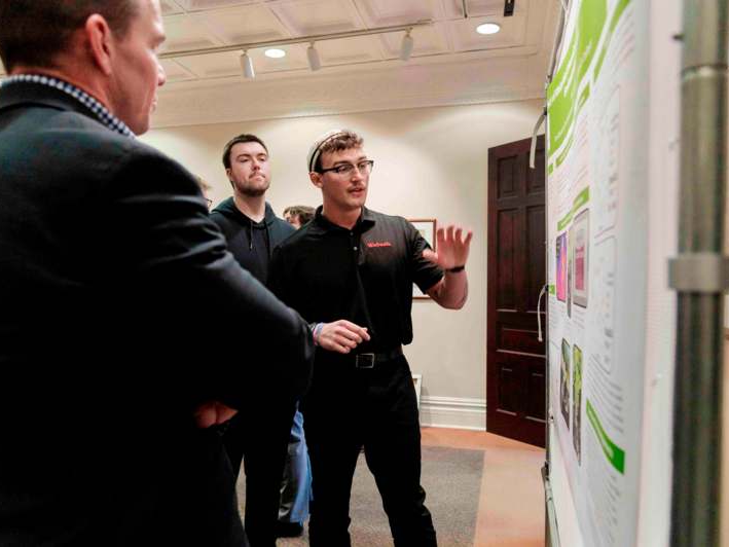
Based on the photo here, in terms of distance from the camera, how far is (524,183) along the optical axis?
13.6 feet

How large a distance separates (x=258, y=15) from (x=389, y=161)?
1704mm

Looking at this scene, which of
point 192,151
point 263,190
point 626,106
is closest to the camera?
point 626,106

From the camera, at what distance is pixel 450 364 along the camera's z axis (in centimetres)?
479

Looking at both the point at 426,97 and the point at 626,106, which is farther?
the point at 426,97

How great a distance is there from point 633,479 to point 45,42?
3.01 ft

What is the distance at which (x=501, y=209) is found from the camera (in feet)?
14.3

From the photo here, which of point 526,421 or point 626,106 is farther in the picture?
point 526,421

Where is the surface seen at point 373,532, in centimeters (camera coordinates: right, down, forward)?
(5, 134, 268)

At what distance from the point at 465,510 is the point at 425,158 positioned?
3061 millimetres

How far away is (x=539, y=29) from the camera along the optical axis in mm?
4087

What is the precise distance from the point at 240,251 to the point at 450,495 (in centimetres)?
202

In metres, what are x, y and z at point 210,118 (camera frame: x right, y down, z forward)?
(-1.63, -1.64, 5.42)

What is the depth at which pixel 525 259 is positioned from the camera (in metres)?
4.19

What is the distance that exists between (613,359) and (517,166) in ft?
12.6

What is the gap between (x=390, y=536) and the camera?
264cm

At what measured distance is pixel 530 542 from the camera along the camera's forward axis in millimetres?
2607

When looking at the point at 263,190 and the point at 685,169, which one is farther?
the point at 263,190

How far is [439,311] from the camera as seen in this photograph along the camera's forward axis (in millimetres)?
4798

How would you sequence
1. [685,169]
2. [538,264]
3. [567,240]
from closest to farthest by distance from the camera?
[685,169], [567,240], [538,264]

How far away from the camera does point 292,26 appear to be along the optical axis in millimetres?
4069

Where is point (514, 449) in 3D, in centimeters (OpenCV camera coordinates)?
(117, 138, 404)

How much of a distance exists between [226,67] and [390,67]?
5.15ft
